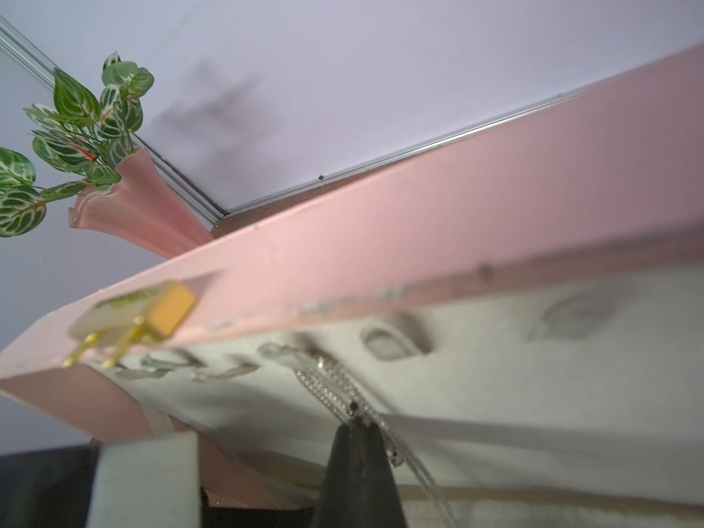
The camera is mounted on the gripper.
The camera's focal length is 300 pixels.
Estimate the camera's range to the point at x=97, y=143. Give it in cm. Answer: approx. 37.1 centimetres
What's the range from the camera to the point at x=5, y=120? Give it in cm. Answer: approx. 47.5 centimetres
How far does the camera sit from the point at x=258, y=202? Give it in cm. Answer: approx. 68.5 centimetres
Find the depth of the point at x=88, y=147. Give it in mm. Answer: approx. 368 millimetres
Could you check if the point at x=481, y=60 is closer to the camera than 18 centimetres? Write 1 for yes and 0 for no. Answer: 0
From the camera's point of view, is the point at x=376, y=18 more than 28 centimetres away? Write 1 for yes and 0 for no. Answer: 1
